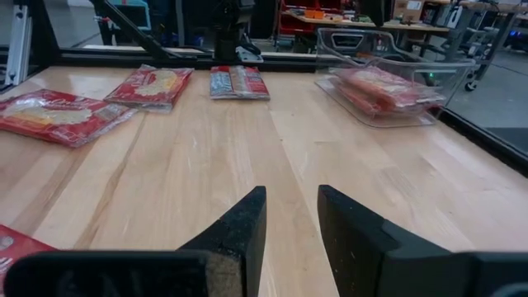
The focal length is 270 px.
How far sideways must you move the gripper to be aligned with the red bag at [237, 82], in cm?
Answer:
I'd say 6.4 cm to the left.
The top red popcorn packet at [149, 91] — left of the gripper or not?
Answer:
yes
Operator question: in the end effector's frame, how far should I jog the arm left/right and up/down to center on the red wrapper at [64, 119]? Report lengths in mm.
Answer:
Move 264 mm to the left and 25 mm down.
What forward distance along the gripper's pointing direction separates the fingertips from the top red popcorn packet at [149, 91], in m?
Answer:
0.338 m forward.
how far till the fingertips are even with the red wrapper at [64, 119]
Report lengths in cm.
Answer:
About 22.9 cm along the axis.
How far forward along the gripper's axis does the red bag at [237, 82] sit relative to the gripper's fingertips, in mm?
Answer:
About 413 mm.
